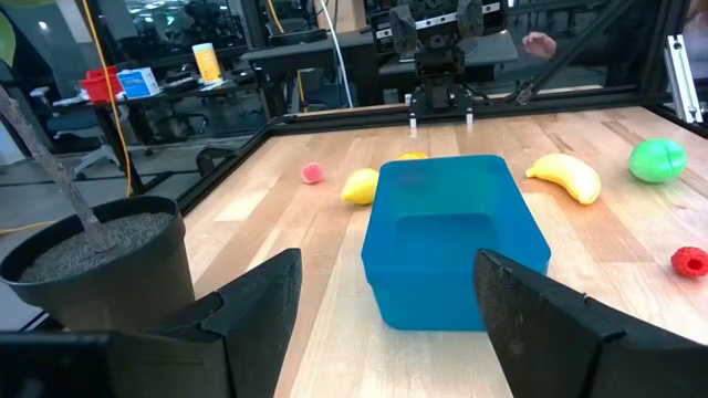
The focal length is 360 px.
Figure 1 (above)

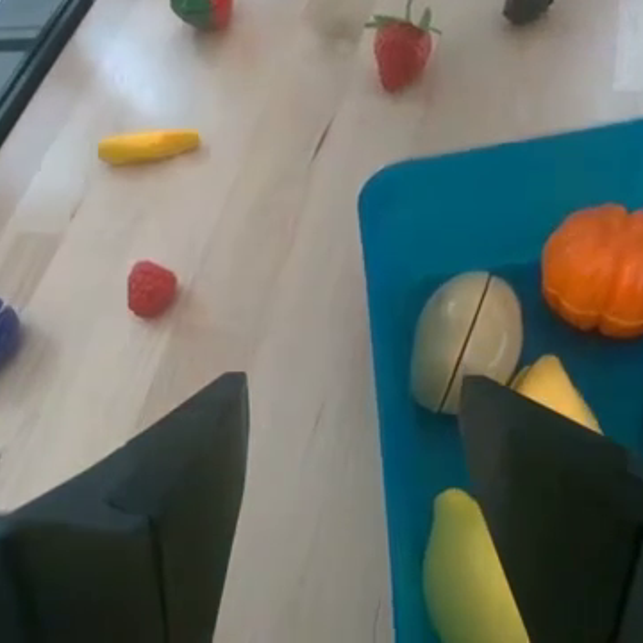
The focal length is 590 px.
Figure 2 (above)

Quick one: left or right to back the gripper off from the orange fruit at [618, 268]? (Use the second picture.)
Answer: left
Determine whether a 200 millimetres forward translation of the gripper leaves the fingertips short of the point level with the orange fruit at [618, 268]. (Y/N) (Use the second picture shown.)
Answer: N
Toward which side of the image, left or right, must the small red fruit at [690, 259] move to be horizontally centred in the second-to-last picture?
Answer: left
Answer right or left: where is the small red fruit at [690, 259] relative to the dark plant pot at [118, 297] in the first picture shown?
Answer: right
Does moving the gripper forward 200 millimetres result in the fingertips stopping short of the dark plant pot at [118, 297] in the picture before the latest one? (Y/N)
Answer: N
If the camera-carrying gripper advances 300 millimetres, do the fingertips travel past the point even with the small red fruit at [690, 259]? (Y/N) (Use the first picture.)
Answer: Y
